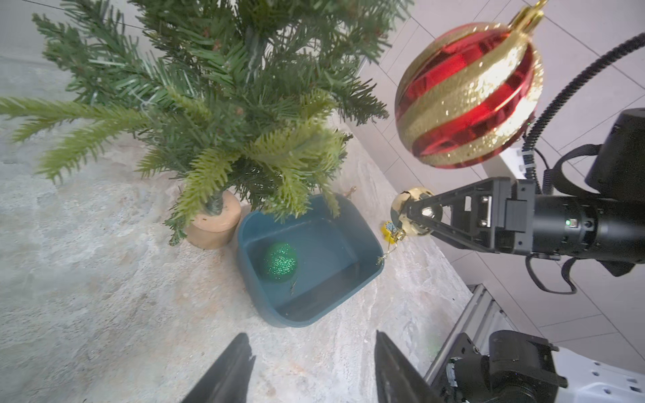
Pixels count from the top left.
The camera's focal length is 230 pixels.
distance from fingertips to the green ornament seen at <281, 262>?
About 9.8in.
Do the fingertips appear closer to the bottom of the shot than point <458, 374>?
No.
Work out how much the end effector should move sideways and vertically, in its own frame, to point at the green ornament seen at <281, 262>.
Left: 2.0in, down: 5.2in.
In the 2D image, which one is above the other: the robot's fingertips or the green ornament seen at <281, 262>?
The green ornament seen at <281, 262>.
